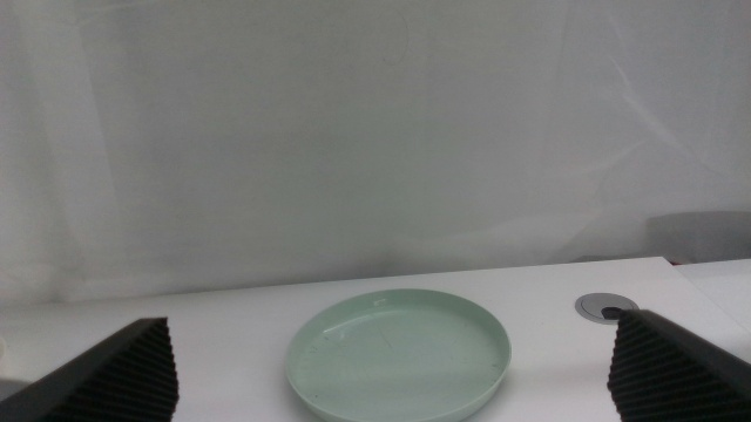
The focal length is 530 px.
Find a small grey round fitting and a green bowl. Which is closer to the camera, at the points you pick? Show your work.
Small grey round fitting: pixel (604, 307), depth ~ 50.8 cm
Green bowl: pixel (399, 351), depth ~ 45.9 cm
Compare the depths: 45.9 < 50.8
Closer: green bowl
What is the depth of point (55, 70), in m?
0.526
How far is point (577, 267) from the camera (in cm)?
59.8
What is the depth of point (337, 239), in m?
0.612
